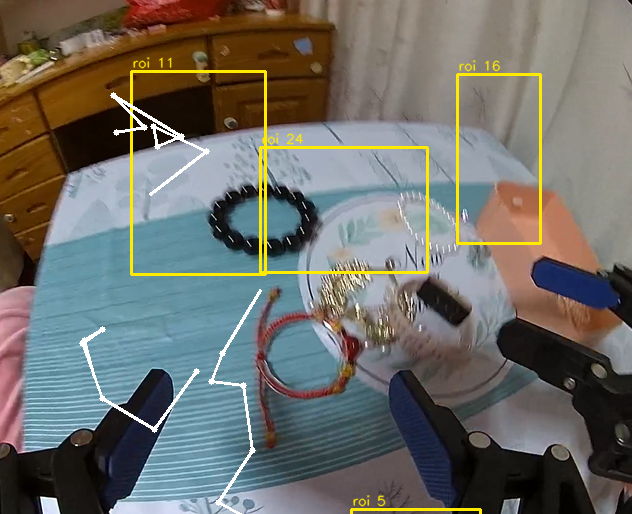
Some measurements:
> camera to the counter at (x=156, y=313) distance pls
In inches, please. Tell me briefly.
It's 8.2 inches away.
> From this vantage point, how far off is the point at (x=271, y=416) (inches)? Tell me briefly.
Somewhere near 6.8 inches.
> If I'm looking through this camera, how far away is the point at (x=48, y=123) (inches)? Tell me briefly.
Estimated at 23.3 inches.
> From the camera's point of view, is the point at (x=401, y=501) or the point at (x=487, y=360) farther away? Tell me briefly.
The point at (x=487, y=360) sits farther back.
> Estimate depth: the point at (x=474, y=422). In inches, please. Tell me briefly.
7.1 inches.
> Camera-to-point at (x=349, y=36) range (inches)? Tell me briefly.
Close to 28.3 inches.
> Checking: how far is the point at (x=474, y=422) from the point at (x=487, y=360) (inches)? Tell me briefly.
approx 2.1 inches
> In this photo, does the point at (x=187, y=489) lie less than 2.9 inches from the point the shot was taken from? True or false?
false
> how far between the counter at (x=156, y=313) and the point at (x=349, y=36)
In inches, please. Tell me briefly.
My estimate is 34.0 inches.
